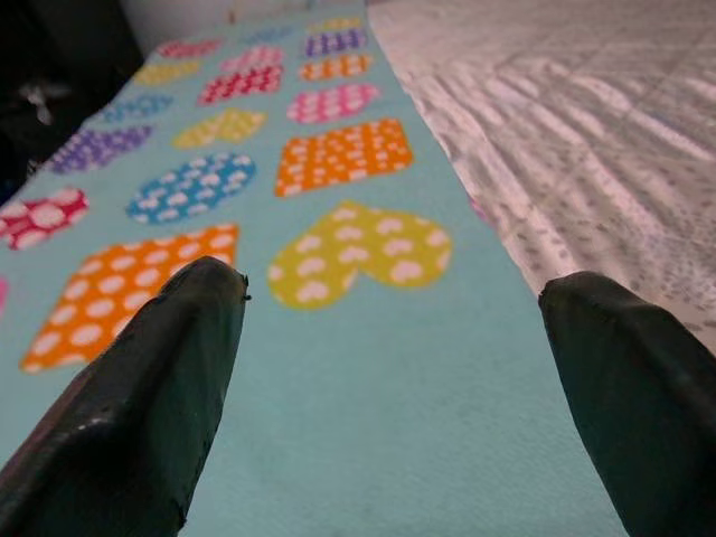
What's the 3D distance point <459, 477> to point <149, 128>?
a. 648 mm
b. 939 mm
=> a
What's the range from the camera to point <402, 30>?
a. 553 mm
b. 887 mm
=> b
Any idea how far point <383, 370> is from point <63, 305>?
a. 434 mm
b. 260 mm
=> b
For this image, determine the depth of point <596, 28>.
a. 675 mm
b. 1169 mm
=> a
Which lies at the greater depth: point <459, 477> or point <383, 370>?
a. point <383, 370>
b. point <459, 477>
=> a
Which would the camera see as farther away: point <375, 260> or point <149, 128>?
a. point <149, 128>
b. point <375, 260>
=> a
